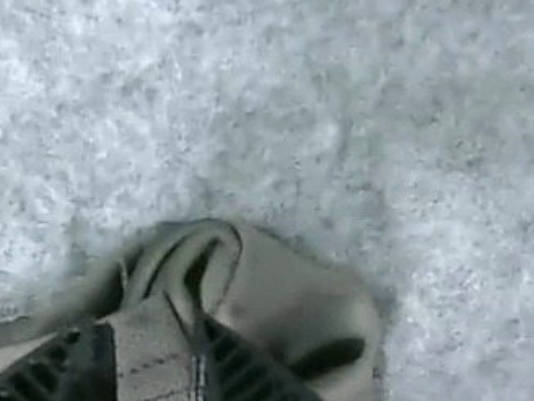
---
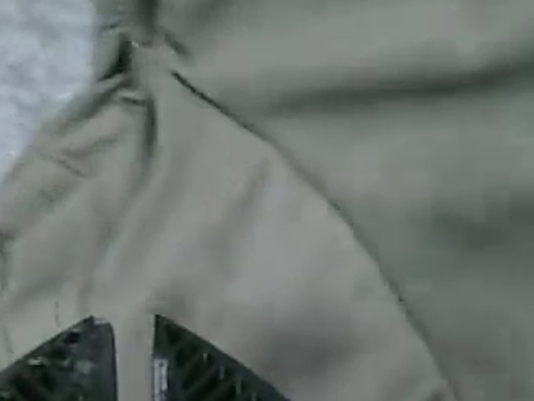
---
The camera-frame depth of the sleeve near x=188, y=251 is 0.158m.
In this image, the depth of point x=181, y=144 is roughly 0.155m.
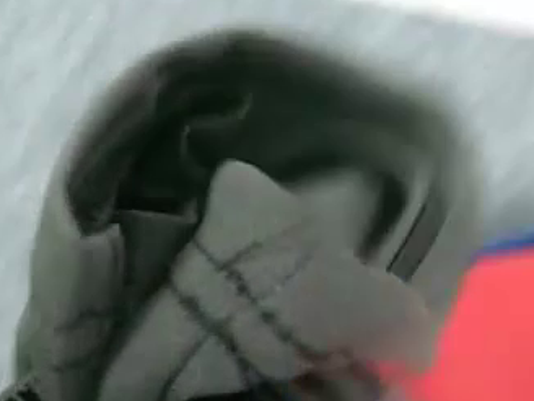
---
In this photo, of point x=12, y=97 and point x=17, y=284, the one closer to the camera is point x=17, y=284.
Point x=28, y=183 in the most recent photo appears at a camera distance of 0.329m.
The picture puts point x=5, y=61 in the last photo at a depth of 0.364m.
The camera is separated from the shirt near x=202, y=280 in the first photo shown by 0.141m.
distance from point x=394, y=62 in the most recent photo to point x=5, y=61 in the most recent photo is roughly 0.188m
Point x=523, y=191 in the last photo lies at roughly 0.311m from the camera.
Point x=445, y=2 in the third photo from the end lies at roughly 0.143m from the camera.
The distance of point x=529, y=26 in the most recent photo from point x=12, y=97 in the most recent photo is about 0.239m.
